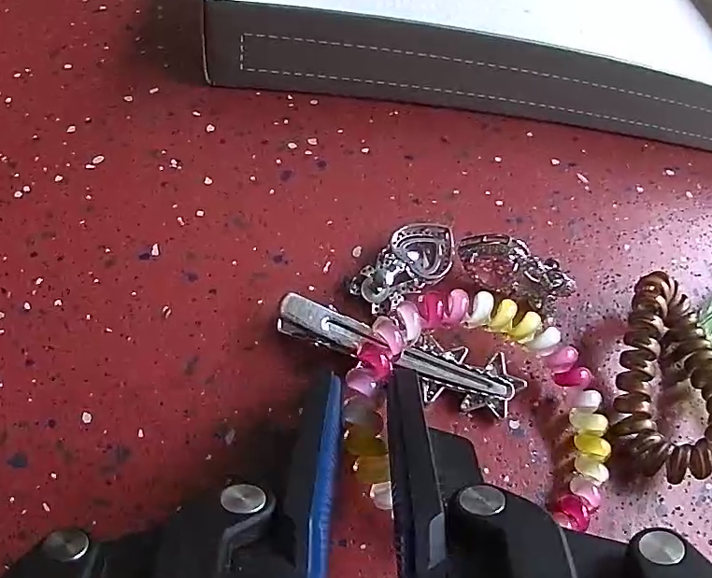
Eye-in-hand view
Estimate the distance between the camera and pixel 657,253. Give it in centimeters. No need to be exact. Just the number.
18
Which is at a greater distance from the camera, pixel 543,429 or pixel 282,87?
pixel 282,87
Which is nearest the camera out of pixel 89,458 and pixel 584,94?
pixel 89,458
From where this photo was taken, how far away is pixel 187,359? Give it in centimeters. No need to be exact. Just the number.
14
Range to pixel 700,469? Give it in centimeters. No need to be exact. Just the number.
12
